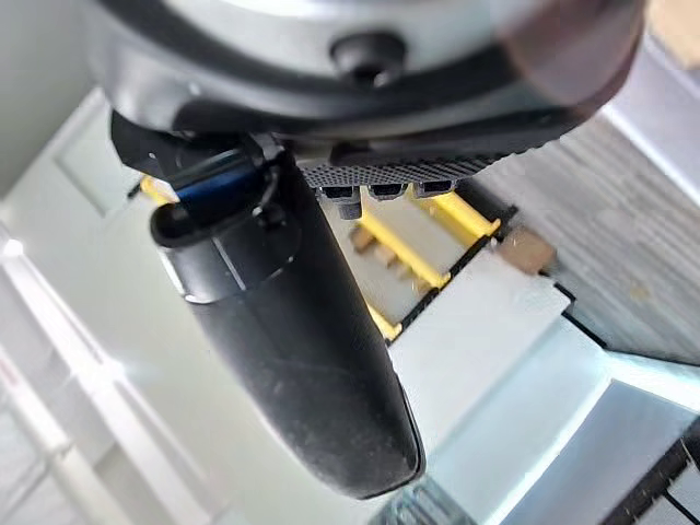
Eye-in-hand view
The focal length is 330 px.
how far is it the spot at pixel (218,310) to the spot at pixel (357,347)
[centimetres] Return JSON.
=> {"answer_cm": 2.9}
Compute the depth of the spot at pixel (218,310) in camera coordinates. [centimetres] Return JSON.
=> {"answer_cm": 6.0}
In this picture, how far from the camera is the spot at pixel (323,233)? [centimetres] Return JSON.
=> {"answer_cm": 6.6}
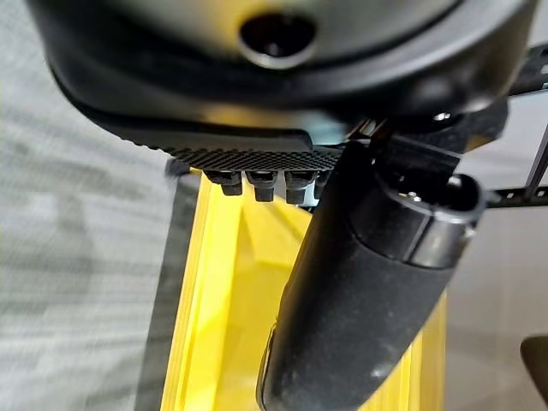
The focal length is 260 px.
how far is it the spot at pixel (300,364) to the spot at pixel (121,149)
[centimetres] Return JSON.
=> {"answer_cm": 67.0}
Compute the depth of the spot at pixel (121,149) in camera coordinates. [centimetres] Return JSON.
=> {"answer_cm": 59.0}
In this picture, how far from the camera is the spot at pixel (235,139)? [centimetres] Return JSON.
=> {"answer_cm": 6.6}
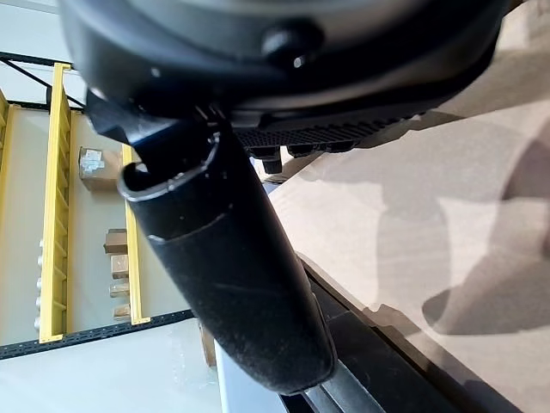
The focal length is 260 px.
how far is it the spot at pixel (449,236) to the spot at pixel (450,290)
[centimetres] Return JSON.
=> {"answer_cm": 2.1}
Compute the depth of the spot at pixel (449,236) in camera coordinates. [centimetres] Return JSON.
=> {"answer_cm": 10.0}
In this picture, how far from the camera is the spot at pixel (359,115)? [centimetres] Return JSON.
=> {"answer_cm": 5.8}
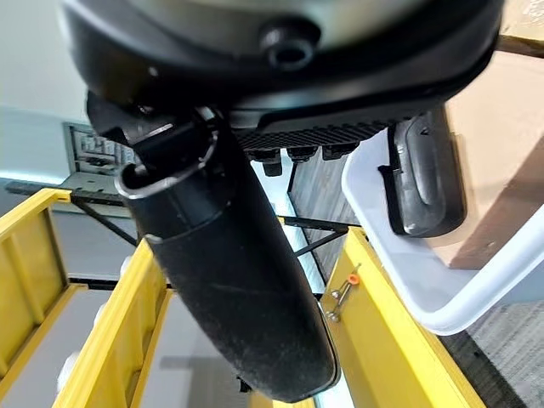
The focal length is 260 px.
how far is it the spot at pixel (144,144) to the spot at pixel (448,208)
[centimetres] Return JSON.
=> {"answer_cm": 41.9}
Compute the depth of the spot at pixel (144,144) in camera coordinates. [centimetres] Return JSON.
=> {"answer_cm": 5.2}
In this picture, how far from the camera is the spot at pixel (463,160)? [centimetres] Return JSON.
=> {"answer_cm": 35.7}
